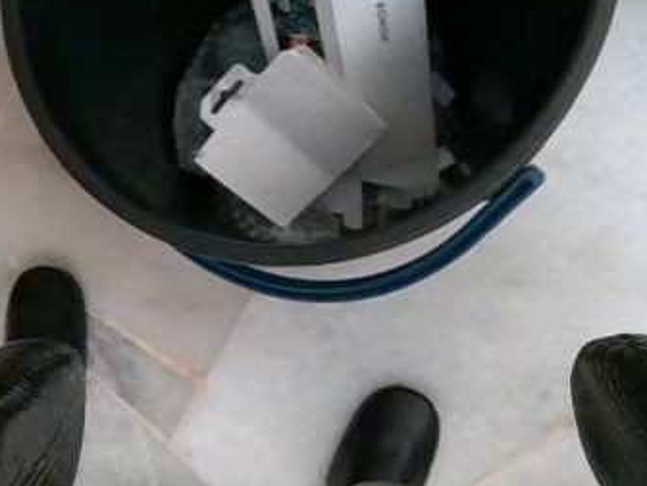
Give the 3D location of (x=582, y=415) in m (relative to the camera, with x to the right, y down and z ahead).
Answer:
(0.033, 0.023, 0.104)

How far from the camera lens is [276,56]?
51.9 centimetres

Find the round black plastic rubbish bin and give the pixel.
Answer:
(72, 126)

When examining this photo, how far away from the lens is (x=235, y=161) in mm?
539

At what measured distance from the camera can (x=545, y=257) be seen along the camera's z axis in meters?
0.63

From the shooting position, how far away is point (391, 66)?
20.39 inches

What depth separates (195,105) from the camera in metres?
0.60

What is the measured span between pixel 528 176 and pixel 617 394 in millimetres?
273

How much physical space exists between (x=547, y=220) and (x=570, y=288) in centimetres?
5.5

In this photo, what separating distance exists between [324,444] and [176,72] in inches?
12.62

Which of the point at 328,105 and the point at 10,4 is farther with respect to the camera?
the point at 328,105

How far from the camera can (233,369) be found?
64.1 cm

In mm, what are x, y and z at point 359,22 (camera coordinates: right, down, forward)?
(19, -135, 492)

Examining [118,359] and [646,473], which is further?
[118,359]

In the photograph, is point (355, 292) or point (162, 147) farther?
point (162, 147)

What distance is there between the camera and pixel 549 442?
619 millimetres

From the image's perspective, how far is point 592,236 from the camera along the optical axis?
2.058 ft

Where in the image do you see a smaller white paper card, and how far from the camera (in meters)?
(282, 145), 0.538 meters

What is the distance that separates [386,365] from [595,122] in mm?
247
